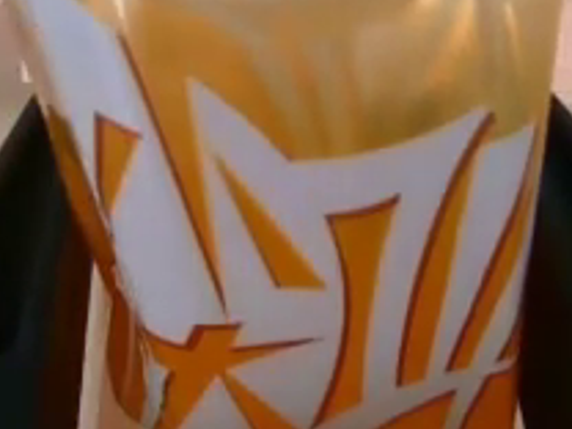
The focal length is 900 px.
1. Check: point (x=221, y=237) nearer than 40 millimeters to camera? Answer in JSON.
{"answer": false}
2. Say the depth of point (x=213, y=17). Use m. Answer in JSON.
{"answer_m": 0.073}
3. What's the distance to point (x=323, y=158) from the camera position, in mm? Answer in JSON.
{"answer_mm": 79}
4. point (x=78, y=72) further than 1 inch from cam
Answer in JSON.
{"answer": true}
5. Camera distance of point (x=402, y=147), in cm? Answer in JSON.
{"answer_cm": 8.0}
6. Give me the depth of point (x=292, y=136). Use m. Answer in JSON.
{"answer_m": 0.078}
